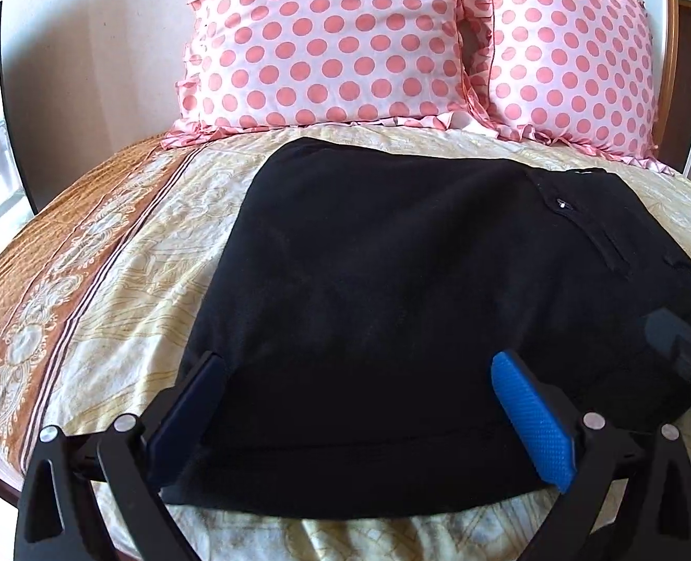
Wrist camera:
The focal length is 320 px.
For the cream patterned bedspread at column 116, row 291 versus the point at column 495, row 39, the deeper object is the point at column 495, row 39.
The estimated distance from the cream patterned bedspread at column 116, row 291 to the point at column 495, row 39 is 61.3 cm.
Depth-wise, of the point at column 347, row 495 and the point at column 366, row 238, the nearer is the point at column 347, row 495.
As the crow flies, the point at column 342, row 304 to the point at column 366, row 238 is 4.2 cm.
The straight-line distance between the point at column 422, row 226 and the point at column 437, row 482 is 12.3 cm.
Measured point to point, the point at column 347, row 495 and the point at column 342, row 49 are 48.2 cm apart.
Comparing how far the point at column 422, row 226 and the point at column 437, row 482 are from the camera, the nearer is the point at column 437, row 482.
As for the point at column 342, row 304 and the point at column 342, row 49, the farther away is the point at column 342, row 49.
